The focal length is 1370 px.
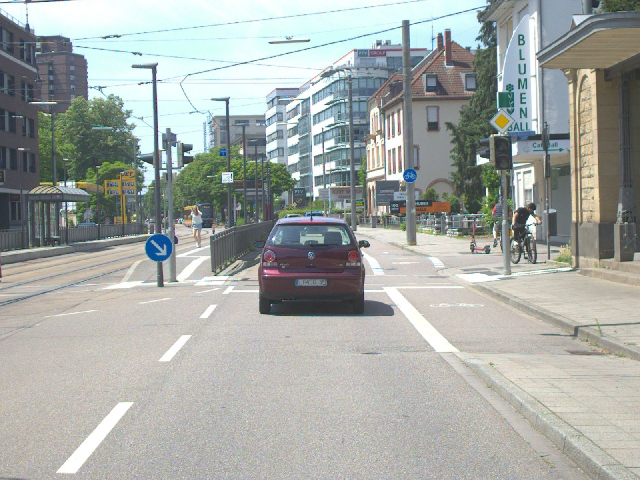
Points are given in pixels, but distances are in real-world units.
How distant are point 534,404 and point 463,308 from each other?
36.2 feet

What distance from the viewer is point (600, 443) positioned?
8384mm

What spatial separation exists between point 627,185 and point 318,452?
2029cm

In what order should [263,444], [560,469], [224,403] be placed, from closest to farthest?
[560,469] < [263,444] < [224,403]

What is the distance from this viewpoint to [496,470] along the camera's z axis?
26.3 ft

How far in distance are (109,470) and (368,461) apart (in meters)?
1.56

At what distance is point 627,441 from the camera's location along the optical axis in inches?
334

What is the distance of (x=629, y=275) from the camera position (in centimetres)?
2492

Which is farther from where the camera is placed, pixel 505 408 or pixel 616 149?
pixel 616 149

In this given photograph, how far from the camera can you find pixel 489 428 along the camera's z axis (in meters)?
9.55

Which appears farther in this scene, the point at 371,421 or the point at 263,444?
the point at 371,421

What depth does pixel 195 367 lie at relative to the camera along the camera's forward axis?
13058 mm

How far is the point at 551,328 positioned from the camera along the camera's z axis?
17968 mm

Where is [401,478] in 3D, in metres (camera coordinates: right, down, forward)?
(0.46, 1.33, 7.72)

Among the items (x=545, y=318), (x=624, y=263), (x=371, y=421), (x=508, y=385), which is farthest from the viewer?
(x=624, y=263)

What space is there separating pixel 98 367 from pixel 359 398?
330 cm

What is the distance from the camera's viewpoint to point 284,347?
15.0 metres

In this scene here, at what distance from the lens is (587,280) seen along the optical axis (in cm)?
2547

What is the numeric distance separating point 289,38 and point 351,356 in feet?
142

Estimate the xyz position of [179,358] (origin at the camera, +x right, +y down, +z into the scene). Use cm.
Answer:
(-143, 119, 1386)

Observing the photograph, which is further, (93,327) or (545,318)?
(545,318)

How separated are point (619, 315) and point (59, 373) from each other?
841 cm

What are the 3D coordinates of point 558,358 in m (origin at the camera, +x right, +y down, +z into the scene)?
(2.38, 1.17, 13.71)
